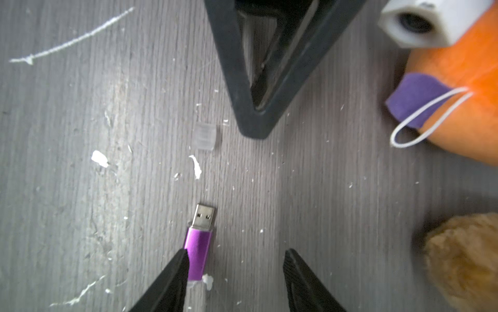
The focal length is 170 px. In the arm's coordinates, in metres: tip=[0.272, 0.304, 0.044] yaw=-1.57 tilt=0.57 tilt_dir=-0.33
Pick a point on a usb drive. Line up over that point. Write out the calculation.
Usb drive: pixel (199, 232)
Spot straight below the gripper: (232, 236)
Error right in the picture ≈ -0.023 m
Error up in the picture ≈ 0.006 m
Picture right, in the arm's axes = (cos(yaw), sin(yaw)) = (cos(-1.57), sin(-1.57)) = (0.001, -1.000)
Picture up, in the arm's axes = (-sin(yaw), cos(yaw)) = (1.000, 0.001)
Move = error right * picture right + error up * picture up = -0.023 * (0.001, -1.000) + 0.006 * (1.000, 0.001) = (0.006, 0.023) m
Target = tip + move = (0.272, 0.304) + (0.006, 0.023) = (0.278, 0.327) m
Distance to move = sqrt(0.006^2 + 0.023^2) = 0.024 m
Lined up before moving (within 0.02 m)? 0.024 >= 0.02, so no
